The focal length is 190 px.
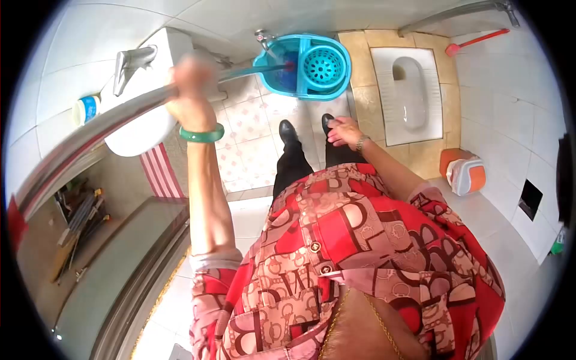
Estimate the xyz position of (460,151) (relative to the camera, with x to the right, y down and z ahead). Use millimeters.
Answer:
(1168, -190, 840)

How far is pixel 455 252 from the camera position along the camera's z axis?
11.4cm

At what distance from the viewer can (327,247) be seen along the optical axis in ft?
0.61

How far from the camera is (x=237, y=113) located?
1087mm

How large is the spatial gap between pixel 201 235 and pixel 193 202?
0.05 meters

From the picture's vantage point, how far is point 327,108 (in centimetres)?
101.2

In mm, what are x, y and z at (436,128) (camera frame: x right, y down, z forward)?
(886, -306, 812)

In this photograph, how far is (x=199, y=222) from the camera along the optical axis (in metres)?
0.24

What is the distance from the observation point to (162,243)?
30.11 inches

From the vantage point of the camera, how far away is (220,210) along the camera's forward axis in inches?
10.50

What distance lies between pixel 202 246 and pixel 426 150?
1.19 metres

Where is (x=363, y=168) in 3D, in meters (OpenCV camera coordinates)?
(0.165, -0.025, 0.387)

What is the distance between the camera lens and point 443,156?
2.796 ft

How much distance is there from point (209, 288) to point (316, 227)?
0.16 meters

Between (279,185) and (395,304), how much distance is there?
1.752 ft

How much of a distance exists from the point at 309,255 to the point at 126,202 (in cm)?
195.5

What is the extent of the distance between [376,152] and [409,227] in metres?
0.24

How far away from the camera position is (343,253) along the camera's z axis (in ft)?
0.57
